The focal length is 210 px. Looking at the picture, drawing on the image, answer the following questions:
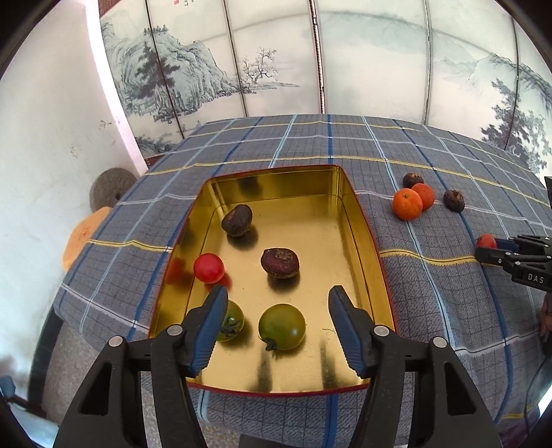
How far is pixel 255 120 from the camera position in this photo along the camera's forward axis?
594mm

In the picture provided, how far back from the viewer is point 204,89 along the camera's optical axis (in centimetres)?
99.1

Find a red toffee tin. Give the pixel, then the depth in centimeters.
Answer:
(362, 222), 18.4 centimeters

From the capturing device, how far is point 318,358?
0.147 m

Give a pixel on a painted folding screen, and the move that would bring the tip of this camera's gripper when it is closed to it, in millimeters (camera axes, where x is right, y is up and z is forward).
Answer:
(310,62), offset (145, 769, 551)

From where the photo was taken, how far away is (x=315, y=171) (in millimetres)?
253

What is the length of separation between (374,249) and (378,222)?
0.313 feet

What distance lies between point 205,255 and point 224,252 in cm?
4.0

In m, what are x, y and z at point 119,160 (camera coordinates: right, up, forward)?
(-1.254, 0.583, 1.269)

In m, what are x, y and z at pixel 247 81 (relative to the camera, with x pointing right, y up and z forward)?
(-0.155, 0.812, 0.915)

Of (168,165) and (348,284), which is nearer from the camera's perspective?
(348,284)

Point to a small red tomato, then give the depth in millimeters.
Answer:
(208, 268), 193 millimeters

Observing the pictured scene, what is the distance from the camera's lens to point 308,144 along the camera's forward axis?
1.337 ft

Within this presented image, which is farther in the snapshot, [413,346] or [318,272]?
[318,272]

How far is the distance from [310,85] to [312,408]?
40.72 inches

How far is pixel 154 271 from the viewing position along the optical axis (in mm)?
231

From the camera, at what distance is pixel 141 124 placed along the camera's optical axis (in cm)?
119.9

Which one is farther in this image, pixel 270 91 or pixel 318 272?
pixel 270 91

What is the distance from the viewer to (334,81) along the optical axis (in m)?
0.710

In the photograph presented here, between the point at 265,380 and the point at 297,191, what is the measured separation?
22.4 centimetres
